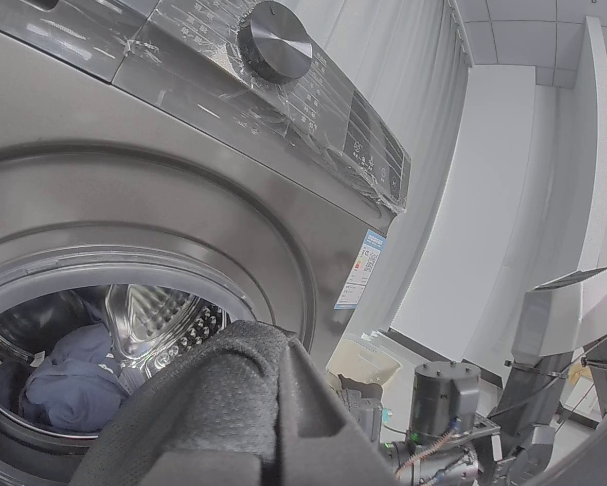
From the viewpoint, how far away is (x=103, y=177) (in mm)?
126

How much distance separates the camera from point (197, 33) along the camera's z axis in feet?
0.37

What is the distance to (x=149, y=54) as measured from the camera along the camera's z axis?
0.10 m

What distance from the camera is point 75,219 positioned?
12.3 cm

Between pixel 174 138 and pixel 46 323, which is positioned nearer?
pixel 174 138

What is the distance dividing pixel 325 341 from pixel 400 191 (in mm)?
228

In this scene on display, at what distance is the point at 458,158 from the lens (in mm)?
2171

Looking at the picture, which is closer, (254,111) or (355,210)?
(254,111)

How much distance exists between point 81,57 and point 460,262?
8.017ft

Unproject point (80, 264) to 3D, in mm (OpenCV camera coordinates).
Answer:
(-132, 18, 128)

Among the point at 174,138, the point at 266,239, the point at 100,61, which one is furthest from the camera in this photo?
the point at 266,239

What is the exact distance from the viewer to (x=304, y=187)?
0.749 ft

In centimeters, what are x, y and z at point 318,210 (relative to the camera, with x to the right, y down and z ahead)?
(1.4, -3.1, 25.3)

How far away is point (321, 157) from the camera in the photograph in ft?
0.74

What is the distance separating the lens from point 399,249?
189.6 centimetres

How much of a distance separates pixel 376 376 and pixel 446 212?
174.3 centimetres

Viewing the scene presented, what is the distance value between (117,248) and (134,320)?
1.351 ft

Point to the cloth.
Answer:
(222, 409)
